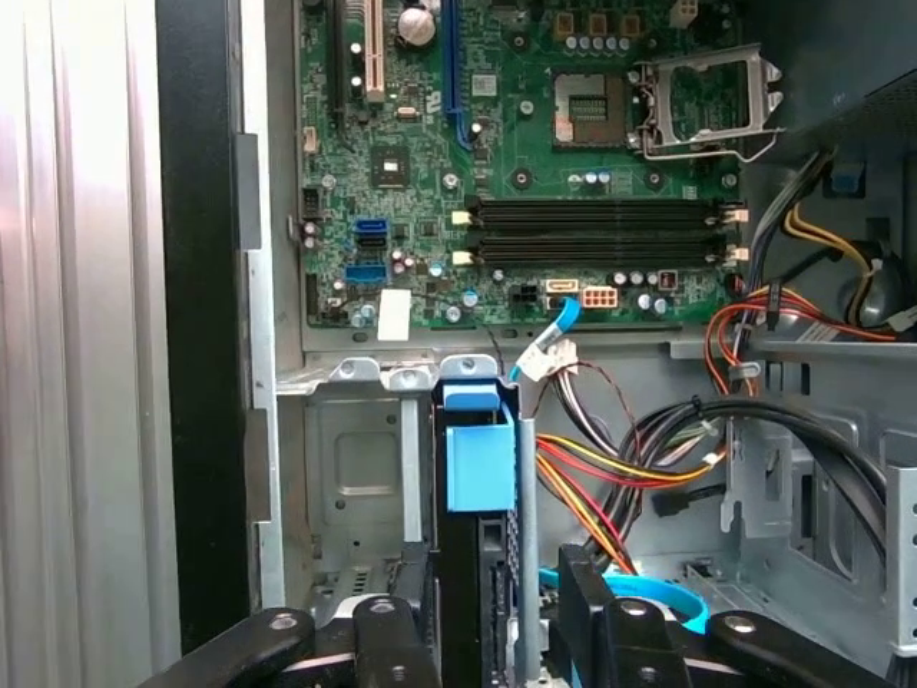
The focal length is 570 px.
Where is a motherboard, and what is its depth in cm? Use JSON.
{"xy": [492, 172], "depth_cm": 31.2}
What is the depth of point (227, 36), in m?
0.15
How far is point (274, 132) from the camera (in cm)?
26.8
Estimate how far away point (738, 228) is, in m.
0.31
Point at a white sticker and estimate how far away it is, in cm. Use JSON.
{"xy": [396, 300], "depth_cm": 25.4}
